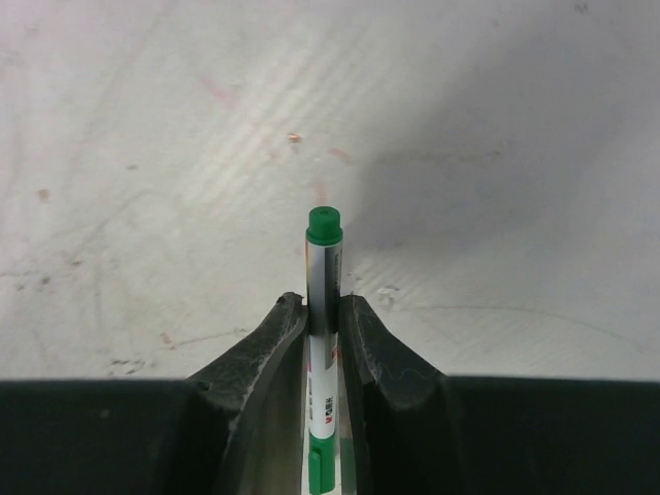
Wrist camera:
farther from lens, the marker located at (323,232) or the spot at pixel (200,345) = The spot at pixel (200,345)
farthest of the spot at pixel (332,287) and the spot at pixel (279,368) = The spot at pixel (332,287)
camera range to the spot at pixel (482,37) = 135 millimeters
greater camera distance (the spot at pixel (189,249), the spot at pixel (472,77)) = The spot at pixel (189,249)
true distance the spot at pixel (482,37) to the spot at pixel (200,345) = 161 millimeters
